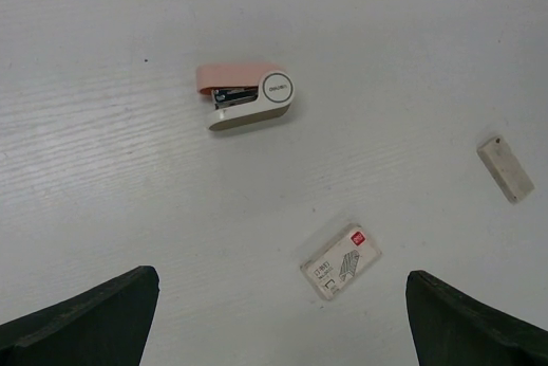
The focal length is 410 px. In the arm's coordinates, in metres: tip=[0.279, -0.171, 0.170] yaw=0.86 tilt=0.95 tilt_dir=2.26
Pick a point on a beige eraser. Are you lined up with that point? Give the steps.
Beige eraser: pixel (508, 175)
Where the gripper would land if it went straight down: (239, 263)
Gap right in the picture ~ 0.217 m
Gap up in the picture ~ 0.070 m
Picture right, in the arm's axes = (cos(yaw), sin(yaw)) = (cos(0.86), sin(0.86)) = (0.652, 0.758)
Picture up, in the arm's axes = (-sin(yaw), cos(yaw)) = (-0.758, 0.652)
Move = gap right * picture right + gap up * picture up = 0.217 * (0.652, 0.758) + 0.070 * (-0.758, 0.652) = (0.088, 0.210) m
Goal = tip + move = (0.279, -0.171) + (0.088, 0.210) = (0.367, 0.039) m
Length of the move = sqrt(0.088**2 + 0.210**2) = 0.228 m
Lined up (within 0.02 m)? 0.228 >= 0.02, so no
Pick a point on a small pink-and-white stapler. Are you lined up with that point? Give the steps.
Small pink-and-white stapler: pixel (250, 93)
Where the gripper would land if it went straight down: (239, 263)
Gap right in the picture ~ 0.004 m
Gap up in the picture ~ 0.117 m
Picture right, in the arm's axes = (cos(yaw), sin(yaw)) = (cos(0.86), sin(0.86)) = (0.652, 0.758)
Picture up, in the arm's axes = (-sin(yaw), cos(yaw)) = (-0.758, 0.652)
Move = gap right * picture right + gap up * picture up = 0.004 * (0.652, 0.758) + 0.117 * (-0.758, 0.652) = (-0.086, 0.079) m
Goal = tip + move = (0.279, -0.171) + (-0.086, 0.079) = (0.193, -0.092) m
Length of the move = sqrt((-0.086)**2 + 0.079**2) = 0.117 m
Lined up (within 0.02 m)? 0.117 >= 0.02, so no
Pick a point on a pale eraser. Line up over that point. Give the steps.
Pale eraser: pixel (352, 252)
Where the gripper would land if it went straight down: (239, 263)
Gap right in the picture ~ 0.079 m
Gap up in the picture ~ 0.008 m
Picture right, in the arm's axes = (cos(yaw), sin(yaw)) = (cos(0.86), sin(0.86)) = (0.652, 0.758)
Picture up, in the arm's axes = (-sin(yaw), cos(yaw)) = (-0.758, 0.652)
Move = gap right * picture right + gap up * picture up = 0.079 * (0.652, 0.758) + 0.008 * (-0.758, 0.652) = (0.045, 0.065) m
Goal = tip + move = (0.279, -0.171) + (0.045, 0.065) = (0.324, -0.106) m
Length of the move = sqrt(0.045**2 + 0.065**2) = 0.079 m
Lined up before the move (within 0.02 m)? 0.079 >= 0.02, so no
